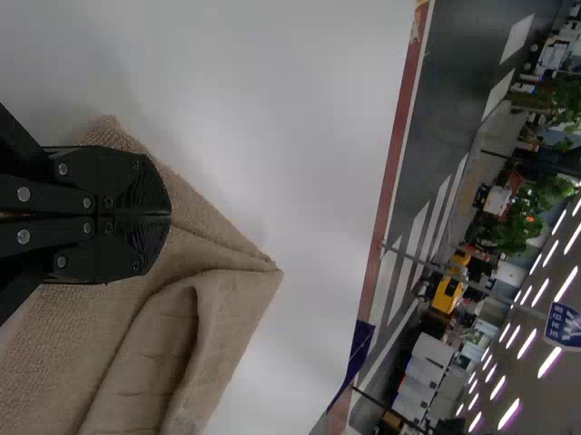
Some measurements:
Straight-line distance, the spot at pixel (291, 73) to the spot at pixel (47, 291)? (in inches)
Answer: 9.1in
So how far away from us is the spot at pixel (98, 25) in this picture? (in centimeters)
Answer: 16.8cm
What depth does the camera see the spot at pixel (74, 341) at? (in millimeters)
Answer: 209mm
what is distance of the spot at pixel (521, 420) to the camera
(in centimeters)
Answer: 581.0cm
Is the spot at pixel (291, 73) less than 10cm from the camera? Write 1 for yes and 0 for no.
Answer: 0
